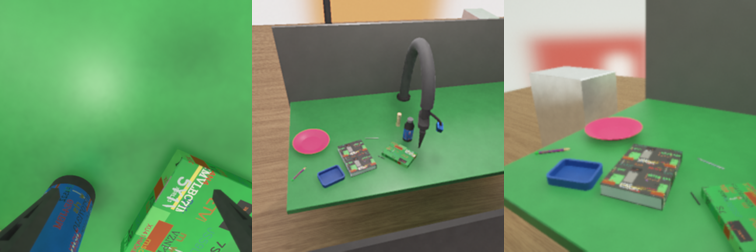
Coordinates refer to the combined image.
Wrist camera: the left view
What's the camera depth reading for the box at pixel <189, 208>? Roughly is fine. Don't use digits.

Seventeen centimetres.

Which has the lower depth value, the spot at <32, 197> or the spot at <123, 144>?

The spot at <123, 144>.

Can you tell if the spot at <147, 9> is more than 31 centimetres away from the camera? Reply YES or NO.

NO.

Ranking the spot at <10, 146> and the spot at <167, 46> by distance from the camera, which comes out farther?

The spot at <10, 146>.

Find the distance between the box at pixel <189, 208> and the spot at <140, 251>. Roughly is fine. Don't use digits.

Eight centimetres.

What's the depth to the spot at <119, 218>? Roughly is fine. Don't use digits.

Twenty centimetres.

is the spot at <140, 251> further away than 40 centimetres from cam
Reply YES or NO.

NO.

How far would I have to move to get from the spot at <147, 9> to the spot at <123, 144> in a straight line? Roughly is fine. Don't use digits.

Twelve centimetres.

